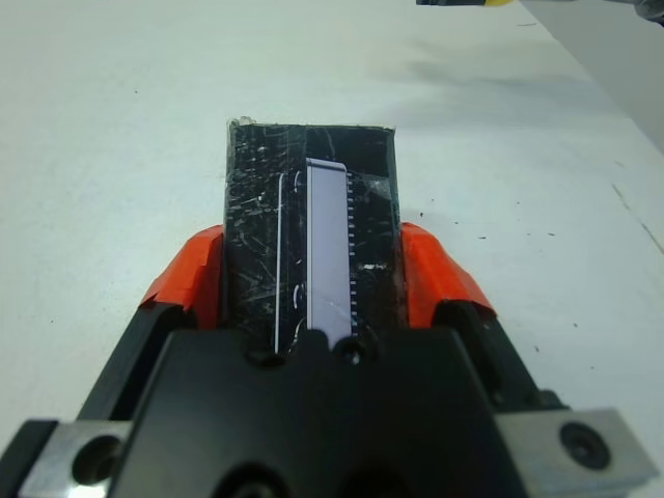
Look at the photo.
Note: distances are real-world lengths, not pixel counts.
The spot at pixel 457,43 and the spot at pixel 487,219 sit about 21.8 cm from each other.
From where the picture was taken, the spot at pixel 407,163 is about 17.4 cm away.
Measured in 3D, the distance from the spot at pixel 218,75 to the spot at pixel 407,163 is 15.4 cm.
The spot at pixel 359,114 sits 20.2 cm from the camera.
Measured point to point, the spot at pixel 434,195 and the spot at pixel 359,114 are 8.1 cm apart.
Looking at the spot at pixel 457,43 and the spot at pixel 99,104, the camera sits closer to the spot at pixel 99,104.
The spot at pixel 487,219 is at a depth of 15.0 cm.
